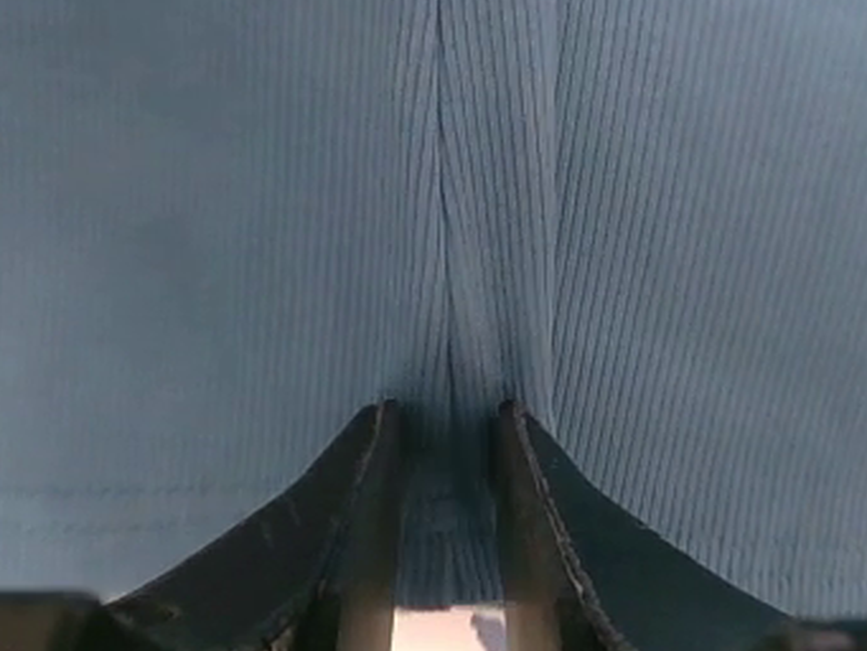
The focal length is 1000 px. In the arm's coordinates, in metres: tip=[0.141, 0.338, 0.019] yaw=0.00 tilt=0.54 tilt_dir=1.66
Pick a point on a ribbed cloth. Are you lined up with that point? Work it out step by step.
Ribbed cloth: at (725, 77)
Where the gripper would land: (446, 422)
Gap right in the image ≈ 0.038 m
Gap up in the image ≈ 0.052 m
Image right, in the arm's axes = (cos(yaw), sin(yaw)) = (cos(0.00), sin(0.00)) = (1.000, 0.000)
Image up, in the arm's axes = (-sin(yaw), cos(yaw)) = (0.000, 1.000)
Move = gap right × image right + gap up × image up = 0.038 × (1.000, 0.000) + 0.052 × (0.000, 1.000) = (0.038, 0.052) m
New position = tip + move = (0.141, 0.338) + (0.038, 0.052) = (0.179, 0.390) m
Length of the move = √(0.038² + 0.052²) = 0.064 m
Lined up (within 0.02 m)? 0.064 ≥ 0.02, so no
